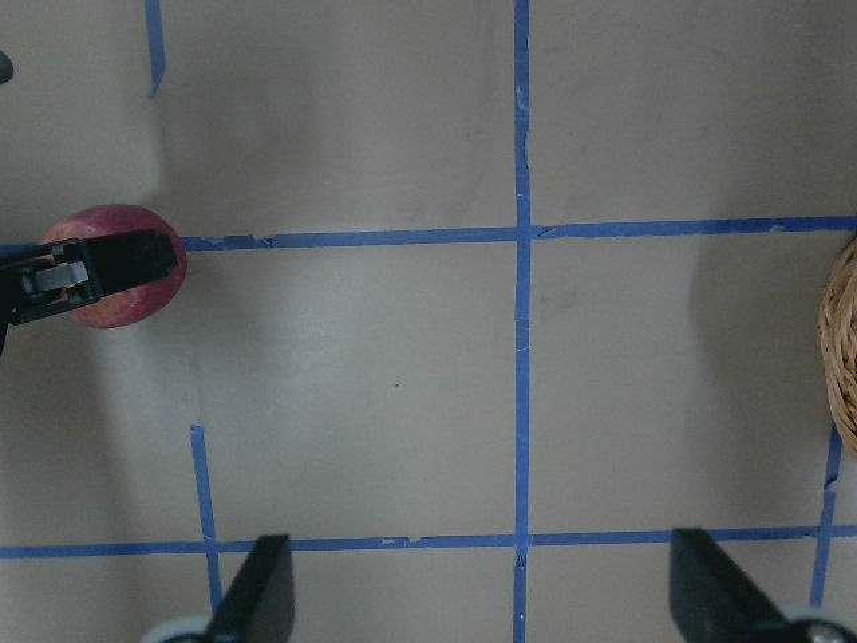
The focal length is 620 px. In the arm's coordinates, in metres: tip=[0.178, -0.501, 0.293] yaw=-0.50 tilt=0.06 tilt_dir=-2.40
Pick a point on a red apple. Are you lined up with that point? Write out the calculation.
Red apple: at (121, 308)
Where the gripper would land: (457, 338)
Gap right in the image ≈ -0.199 m
Gap up in the image ≈ 0.037 m
Image right, in the arm's axes = (cos(yaw), sin(yaw)) = (cos(-0.50), sin(-0.50)) = (0.878, -0.479)
Image up, in the arm's axes = (-sin(yaw), cos(yaw)) = (0.479, 0.878)
Move = gap right × image right + gap up × image up = -0.199 × (0.878, -0.479) + 0.037 × (0.479, 0.878) = (-0.157, 0.128) m
Target = tip + move = (0.178, -0.501) + (-0.157, 0.128) = (0.021, -0.373) m
Distance to move = √((-0.157)² + 0.128²) = 0.203 m
Lined up (within 0.02 m)? 0.203 ≥ 0.02, so no
